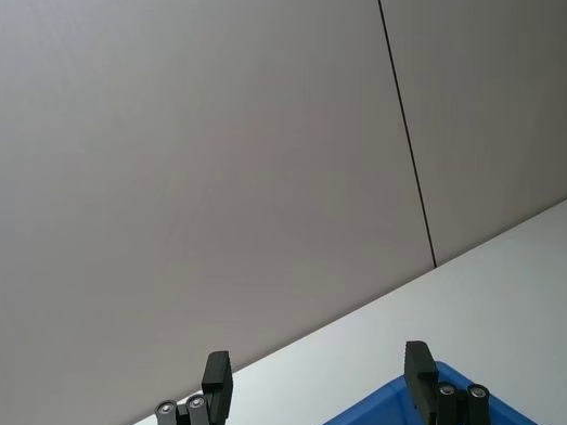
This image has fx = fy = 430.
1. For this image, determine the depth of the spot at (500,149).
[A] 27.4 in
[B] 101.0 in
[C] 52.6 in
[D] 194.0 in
A
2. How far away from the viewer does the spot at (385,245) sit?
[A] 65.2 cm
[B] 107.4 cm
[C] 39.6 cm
A
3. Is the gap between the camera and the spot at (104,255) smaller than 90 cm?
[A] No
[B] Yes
B
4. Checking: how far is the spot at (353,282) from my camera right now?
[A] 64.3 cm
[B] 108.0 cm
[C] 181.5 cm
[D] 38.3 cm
A
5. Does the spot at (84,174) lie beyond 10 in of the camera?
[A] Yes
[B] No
A
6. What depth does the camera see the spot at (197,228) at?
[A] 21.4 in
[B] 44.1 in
A
